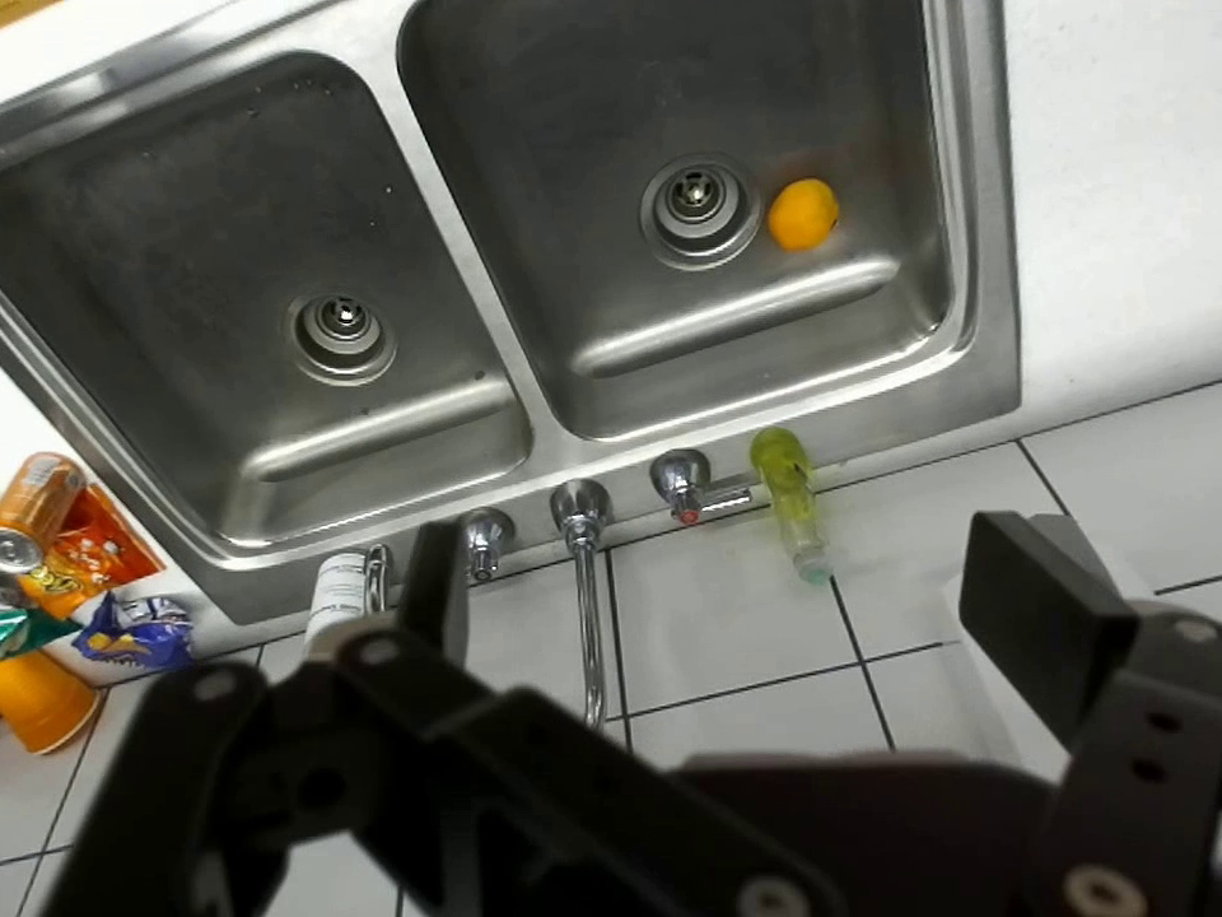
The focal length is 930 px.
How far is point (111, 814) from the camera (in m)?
0.09
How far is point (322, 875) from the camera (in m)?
0.76
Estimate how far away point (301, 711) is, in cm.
11.2
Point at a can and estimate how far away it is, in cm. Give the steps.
Position in the image: (37, 501)
Edges: (2, 497), (60, 529)
Size in the image = √((60 − 2)² + (529 − 497)²) = 66 px
Physical size ≈ 5.8 cm
Distance = focal length × physical size / size in the image = 930 × 5.8 / 66 = 81.7 cm
